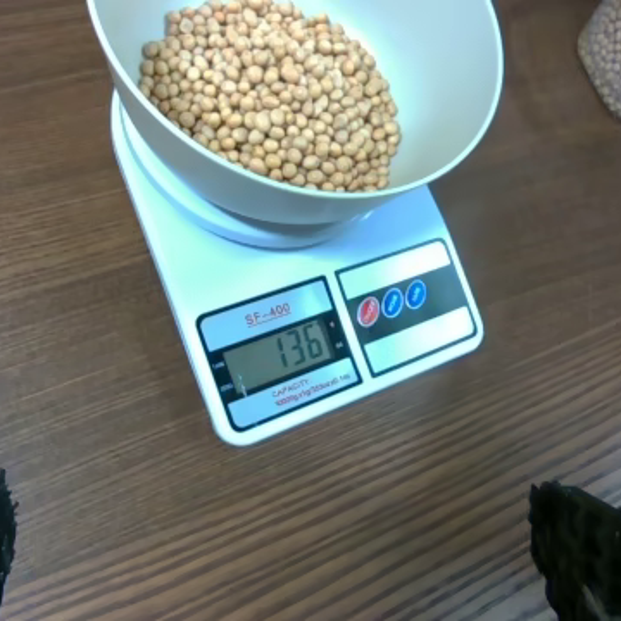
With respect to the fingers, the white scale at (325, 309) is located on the right.
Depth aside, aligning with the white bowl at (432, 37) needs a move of 6.9 cm to the right and 7.3 cm up.
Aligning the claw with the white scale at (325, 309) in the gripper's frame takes 1.9 cm to the right and 4.6 cm down.
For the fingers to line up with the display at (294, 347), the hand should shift 0.4 cm to the right.
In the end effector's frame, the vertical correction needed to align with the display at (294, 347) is 5.9 cm down.
